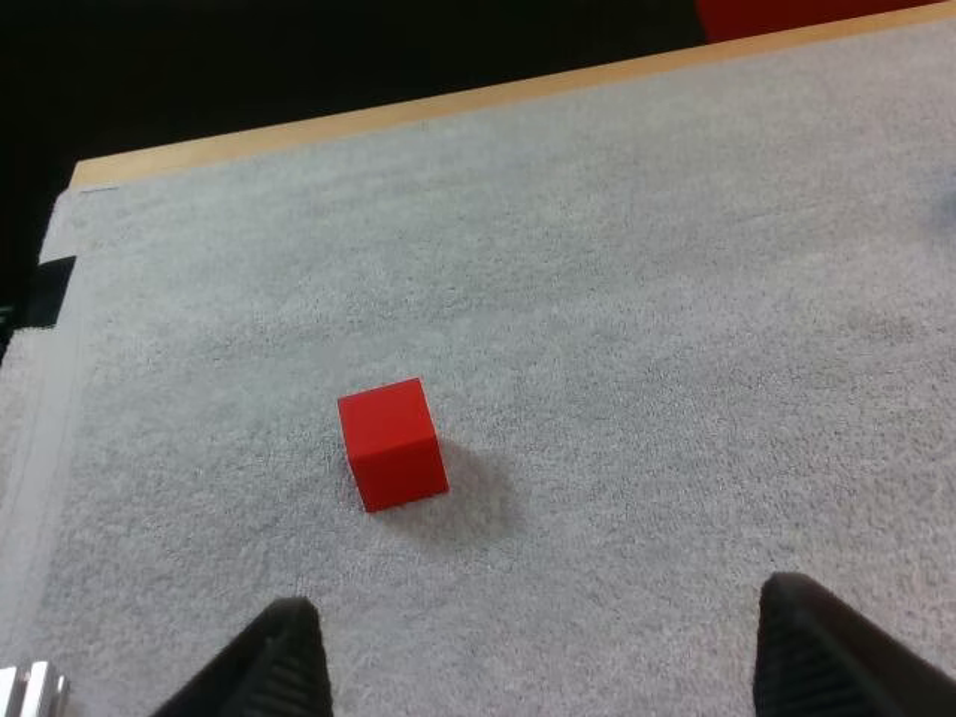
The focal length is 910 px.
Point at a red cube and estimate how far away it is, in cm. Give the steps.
Position in the image: (386, 421)
Opposite edges: (376, 388), (406, 500)
Size in pixels = √((406 - 376)² + (500 - 388)²) = 116 px
Physical size ≈ 5.1 cm
Depth = focal length · physical size / size in pixels = 910 · 5.1 / 116 = 40.0 cm
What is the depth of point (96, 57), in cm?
81.6
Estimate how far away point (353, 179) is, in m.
0.612
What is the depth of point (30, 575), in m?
0.397
